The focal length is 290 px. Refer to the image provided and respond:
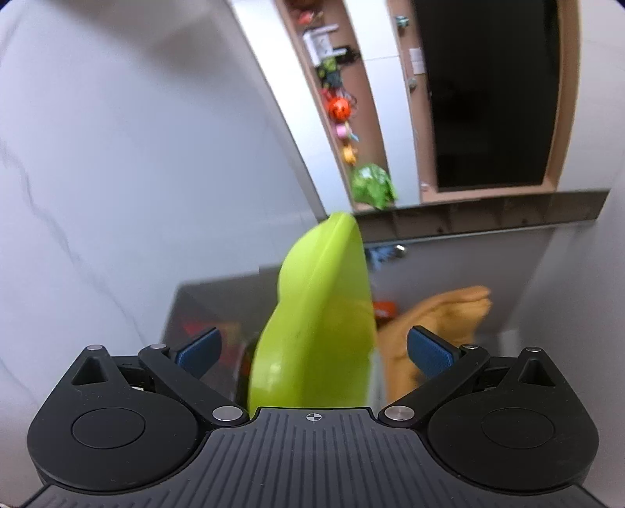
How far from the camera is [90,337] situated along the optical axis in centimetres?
17.2

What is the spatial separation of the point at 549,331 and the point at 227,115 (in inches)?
156.20

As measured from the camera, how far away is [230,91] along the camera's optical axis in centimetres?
38.0

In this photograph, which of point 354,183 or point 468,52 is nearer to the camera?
point 468,52

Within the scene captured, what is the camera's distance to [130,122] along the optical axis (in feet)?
0.702

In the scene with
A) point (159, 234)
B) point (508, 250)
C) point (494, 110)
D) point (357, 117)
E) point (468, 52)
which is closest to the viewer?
point (159, 234)

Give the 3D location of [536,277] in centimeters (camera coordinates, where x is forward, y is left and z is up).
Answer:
(256.4, -251.5, -23.3)

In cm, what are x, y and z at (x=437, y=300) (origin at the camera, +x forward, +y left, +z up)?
(125.8, -57.8, -20.0)

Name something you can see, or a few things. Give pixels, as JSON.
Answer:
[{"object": "grey open bin", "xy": [219, 289]}, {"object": "orange cloth", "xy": [438, 324]}]

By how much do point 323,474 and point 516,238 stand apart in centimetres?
279.2

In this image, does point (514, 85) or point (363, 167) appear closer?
point (514, 85)

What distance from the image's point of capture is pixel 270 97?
1.401 meters

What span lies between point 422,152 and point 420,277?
4.993 feet

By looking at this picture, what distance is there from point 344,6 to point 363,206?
140.4 centimetres

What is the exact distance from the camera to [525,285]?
2716mm

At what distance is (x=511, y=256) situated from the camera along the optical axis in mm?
2361

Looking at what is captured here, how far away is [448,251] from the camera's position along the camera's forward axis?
8.164ft

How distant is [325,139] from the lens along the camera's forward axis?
166.1 centimetres
